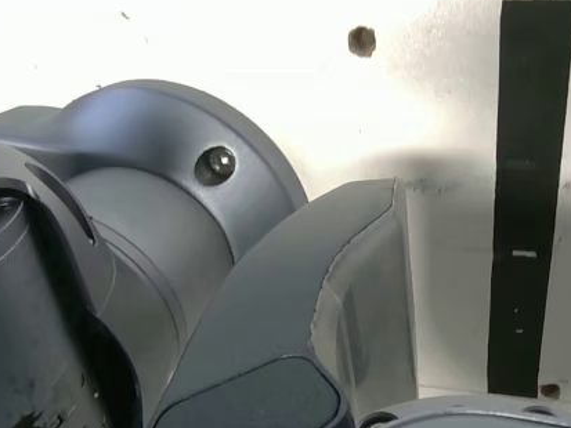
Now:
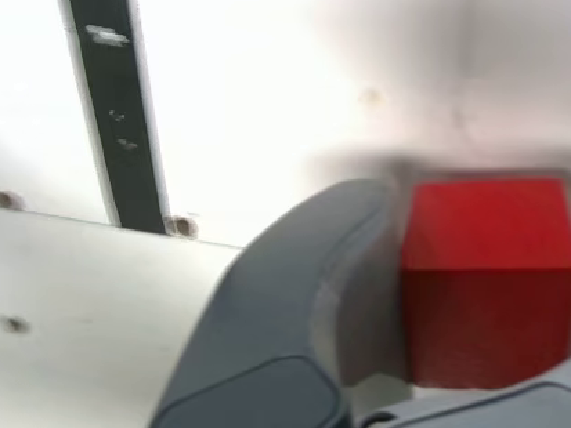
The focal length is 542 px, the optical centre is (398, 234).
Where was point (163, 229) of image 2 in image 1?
[536, 394]
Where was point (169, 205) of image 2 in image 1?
[544, 374]
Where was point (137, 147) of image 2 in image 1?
[523, 332]
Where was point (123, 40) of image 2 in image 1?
[536, 255]
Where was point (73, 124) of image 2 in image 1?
[474, 318]
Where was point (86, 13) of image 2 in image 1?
[512, 238]
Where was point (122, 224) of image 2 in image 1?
[494, 390]
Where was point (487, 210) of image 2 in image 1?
out of view
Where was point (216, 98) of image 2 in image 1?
out of view
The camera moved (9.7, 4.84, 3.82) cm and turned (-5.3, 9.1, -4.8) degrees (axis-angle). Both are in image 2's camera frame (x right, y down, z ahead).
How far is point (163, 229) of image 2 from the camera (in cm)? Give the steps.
In image 1: (536, 394)
Lens distortion: small
Without the rotation = (536, 394) rotated by (5.3, -9.1, 4.8) degrees = (434, 344)
Shift in x = 434 - 163 = 271 px
Pixels from centre = 434 - 398 = 36 px
Depth = (focal length · move right - pixels from centre · move ahead) / shift = (542 · 9.7 - 36 · 3.82) / 271 = (5257.4 - 137.52) / 271 = 5119.88 / 271 = 18.9 cm
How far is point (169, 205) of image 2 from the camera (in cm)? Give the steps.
In image 1: (544, 374)
Lens distortion: small
Without the rotation = (544, 374) rotated by (5.3, -9.1, 4.8) degrees = (443, 326)
Shift in x = 443 - 169 = 274 px
Pixels from centre = 443 - 398 = 45 px
Depth = (focal length · move right - pixels from centre · move ahead) / shift = (542 · 9.7 - 45 · 3.82) / 274 = (5257.4 - 171.9) / 274 = 5085.5 / 274 = 18.6 cm
